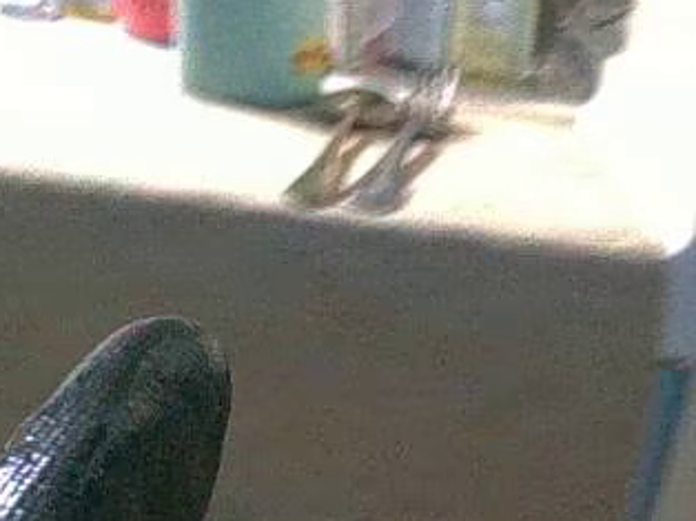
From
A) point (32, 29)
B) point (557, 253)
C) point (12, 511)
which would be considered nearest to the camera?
point (12, 511)

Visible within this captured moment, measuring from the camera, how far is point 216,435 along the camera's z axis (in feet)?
0.318

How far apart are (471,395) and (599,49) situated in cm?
33.8

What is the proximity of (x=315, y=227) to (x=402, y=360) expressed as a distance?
53mm

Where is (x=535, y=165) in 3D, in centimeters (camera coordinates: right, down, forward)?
(7.5, -3.8, 35.9)

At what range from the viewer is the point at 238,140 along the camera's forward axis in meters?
0.350

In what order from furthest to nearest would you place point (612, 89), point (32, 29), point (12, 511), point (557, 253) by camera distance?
point (32, 29) → point (612, 89) → point (557, 253) → point (12, 511)

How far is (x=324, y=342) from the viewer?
30.3cm

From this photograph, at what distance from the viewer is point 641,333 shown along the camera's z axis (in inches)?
11.09

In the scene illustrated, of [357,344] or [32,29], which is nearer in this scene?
[357,344]

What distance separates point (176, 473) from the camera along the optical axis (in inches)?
3.28

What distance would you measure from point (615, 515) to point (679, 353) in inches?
2.69

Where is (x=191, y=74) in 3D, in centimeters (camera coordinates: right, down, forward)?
(-7.3, -8.7, 44.0)

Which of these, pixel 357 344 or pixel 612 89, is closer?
pixel 357 344

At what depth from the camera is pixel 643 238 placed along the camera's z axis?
0.909 ft

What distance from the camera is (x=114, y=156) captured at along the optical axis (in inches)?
12.25

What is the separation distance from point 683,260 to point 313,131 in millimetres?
164

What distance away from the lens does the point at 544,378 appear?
0.293 meters

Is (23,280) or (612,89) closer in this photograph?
(23,280)

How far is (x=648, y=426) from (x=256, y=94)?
24.1 centimetres

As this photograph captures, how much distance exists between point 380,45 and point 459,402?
355 millimetres

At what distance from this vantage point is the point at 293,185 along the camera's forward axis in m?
0.298

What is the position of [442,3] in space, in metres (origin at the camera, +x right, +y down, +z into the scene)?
(0.059, -0.159, 0.568)
